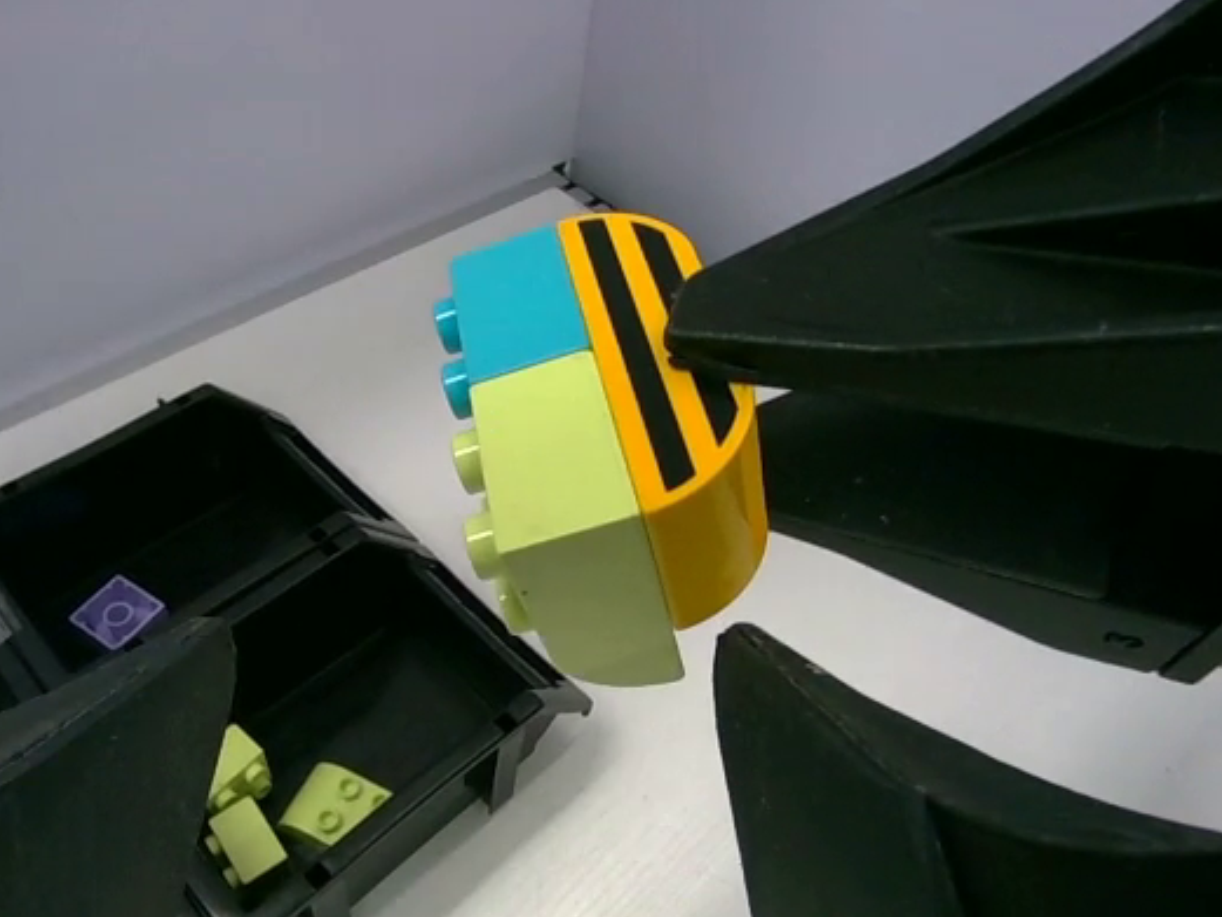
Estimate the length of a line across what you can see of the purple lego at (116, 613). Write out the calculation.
Real size ≈ 3.2 cm
Opposite edges: (92, 636), (144, 589)
Apparent size = √((144 - 92)² + (636 - 589)²) = 70 px
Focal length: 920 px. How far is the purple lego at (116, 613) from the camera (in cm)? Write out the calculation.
Distance = focal length · real size / apparent size = 920 · 3.2 / 70 = 42.1 cm
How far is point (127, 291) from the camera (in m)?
0.579
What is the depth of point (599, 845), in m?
0.403
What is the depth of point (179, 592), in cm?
46.9
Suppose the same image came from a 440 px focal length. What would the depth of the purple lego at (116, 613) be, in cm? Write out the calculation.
Distance = focal length · real size / apparent size = 440 · 3.2 / 70 = 20.1 cm
